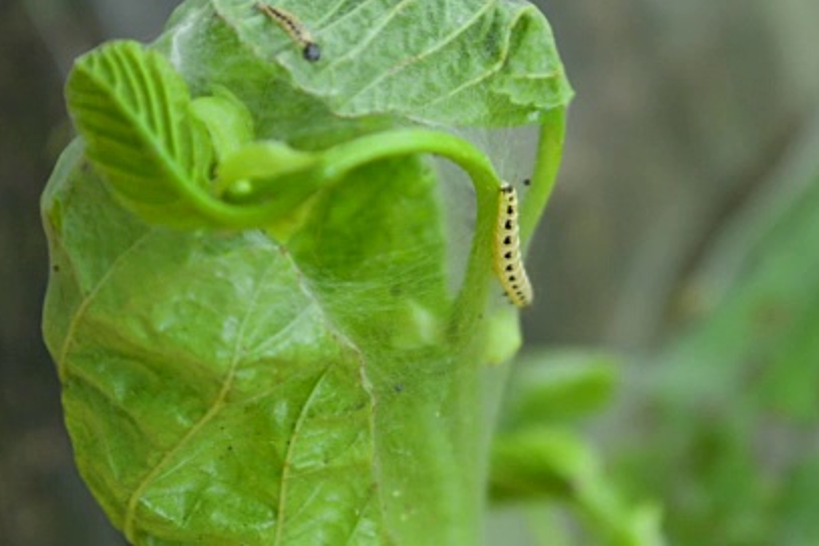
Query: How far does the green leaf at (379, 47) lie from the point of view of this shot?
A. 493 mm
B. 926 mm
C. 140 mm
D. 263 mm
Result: D
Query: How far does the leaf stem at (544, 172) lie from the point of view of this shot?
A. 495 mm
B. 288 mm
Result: B
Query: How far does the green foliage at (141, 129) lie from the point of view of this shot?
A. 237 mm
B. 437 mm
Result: A
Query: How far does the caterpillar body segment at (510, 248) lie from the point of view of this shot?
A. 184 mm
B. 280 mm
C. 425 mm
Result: B
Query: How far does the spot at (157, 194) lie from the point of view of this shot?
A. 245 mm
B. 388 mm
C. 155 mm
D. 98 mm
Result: A
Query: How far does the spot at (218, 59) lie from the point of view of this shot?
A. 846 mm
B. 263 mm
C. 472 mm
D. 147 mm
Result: B
